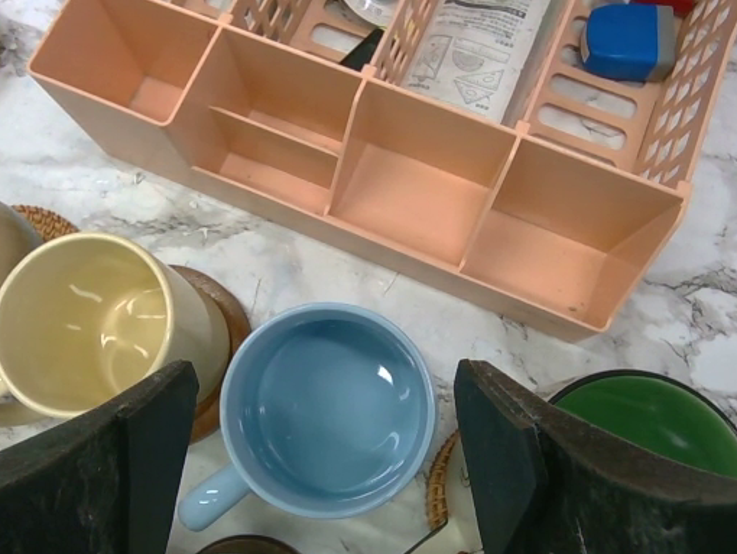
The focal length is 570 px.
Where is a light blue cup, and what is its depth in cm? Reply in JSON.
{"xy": [327, 399], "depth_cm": 32.0}
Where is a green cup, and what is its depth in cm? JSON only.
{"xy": [648, 410], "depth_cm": 24.5}
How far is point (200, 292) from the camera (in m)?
0.312
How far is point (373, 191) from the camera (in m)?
0.331
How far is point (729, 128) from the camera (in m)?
0.364
